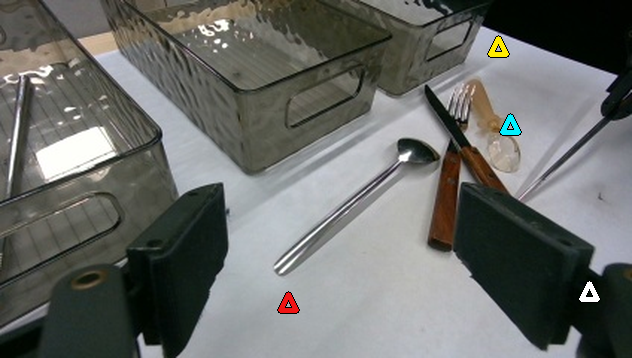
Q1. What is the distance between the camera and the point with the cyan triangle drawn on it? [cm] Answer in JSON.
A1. {"value_cm": 33.1}

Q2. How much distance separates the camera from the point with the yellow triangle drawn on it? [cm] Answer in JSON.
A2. {"value_cm": 45.5}

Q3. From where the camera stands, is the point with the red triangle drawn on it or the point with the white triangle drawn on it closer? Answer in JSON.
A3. {"value": "point with the white triangle drawn on it"}

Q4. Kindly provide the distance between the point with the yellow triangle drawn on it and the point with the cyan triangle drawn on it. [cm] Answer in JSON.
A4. {"value_cm": 19.0}

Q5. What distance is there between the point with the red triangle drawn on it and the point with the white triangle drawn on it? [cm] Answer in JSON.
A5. {"value_cm": 15.3}

